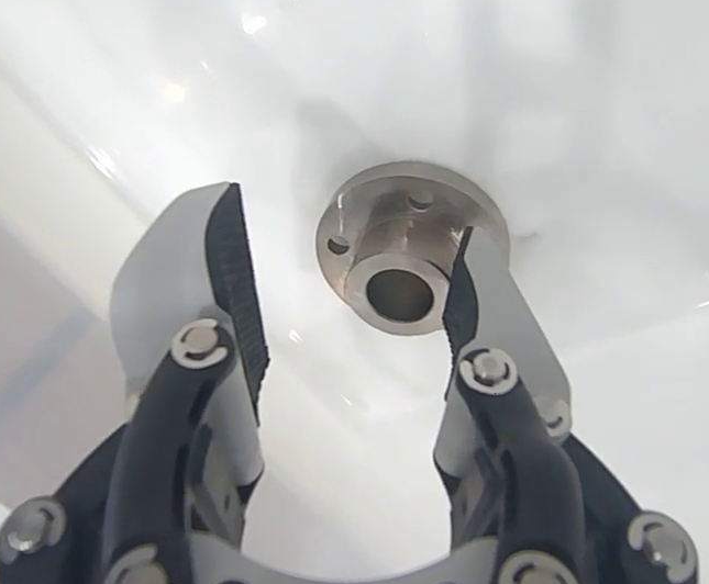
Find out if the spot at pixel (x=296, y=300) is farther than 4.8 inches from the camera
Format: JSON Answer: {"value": true}
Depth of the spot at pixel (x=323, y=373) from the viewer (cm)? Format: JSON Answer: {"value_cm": 20.4}
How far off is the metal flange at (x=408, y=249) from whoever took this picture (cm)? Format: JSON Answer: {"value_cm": 13.1}
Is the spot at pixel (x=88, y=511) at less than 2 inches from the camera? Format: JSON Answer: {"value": false}
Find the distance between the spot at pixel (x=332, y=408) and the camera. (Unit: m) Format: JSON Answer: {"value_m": 0.217}
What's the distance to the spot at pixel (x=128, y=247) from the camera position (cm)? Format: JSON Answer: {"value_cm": 18.6}
